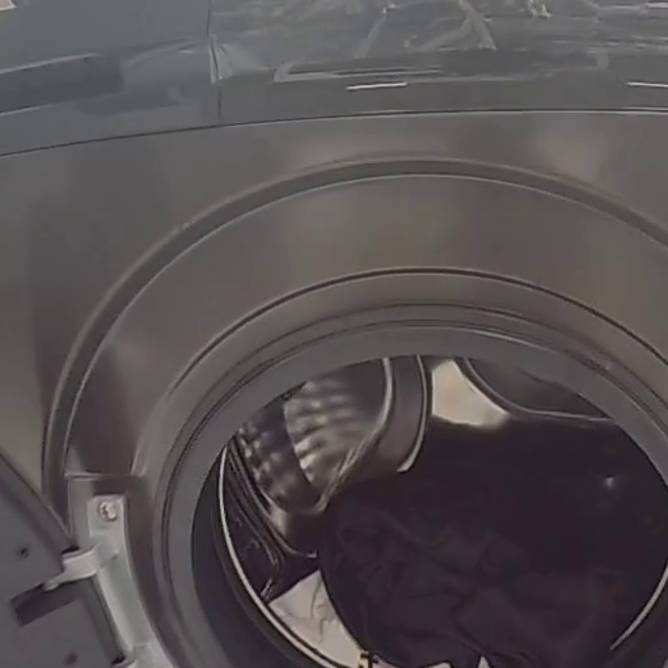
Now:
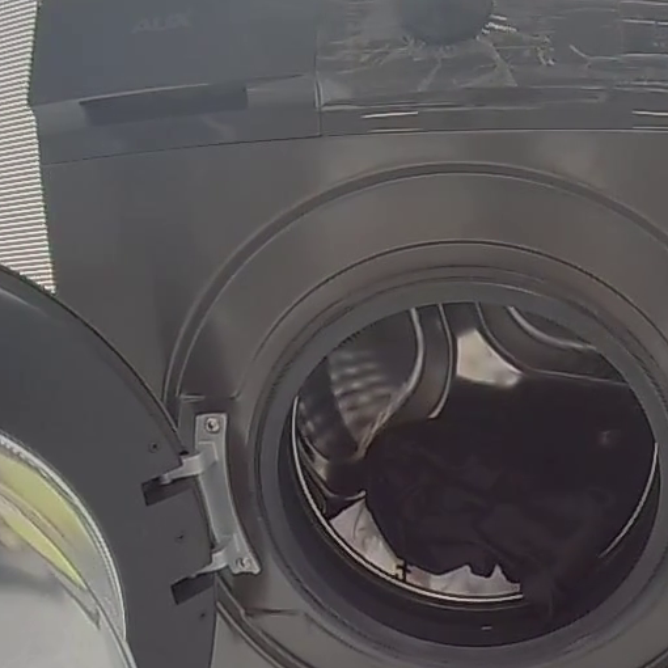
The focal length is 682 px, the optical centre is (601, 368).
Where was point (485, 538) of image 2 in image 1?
[466, 634]
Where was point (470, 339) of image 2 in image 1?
[448, 371]
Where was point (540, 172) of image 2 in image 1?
[530, 171]
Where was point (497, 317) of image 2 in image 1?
[482, 367]
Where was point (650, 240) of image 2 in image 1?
out of view
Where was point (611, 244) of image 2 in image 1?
[629, 271]
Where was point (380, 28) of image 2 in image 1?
out of view
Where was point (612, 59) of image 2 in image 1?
[633, 10]
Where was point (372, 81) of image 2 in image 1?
[291, 45]
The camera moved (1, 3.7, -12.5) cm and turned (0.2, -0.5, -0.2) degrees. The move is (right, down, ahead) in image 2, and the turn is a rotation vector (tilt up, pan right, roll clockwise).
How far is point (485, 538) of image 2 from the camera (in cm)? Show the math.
In image 1: (466, 634)
Lens distortion: too large to triangulate
Estimated depth ≈ 59.3 cm
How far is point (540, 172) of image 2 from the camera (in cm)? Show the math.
In image 1: (530, 171)
Lens distortion: small
Corrected for the turn = (530, 171) rotated by (-0.2, 0.5, 0.2) degrees = (537, 174)
Disparity in x = 537 − 540 = -3 px, too small to triangulate
Estimated depth ≈ 42.5 cm
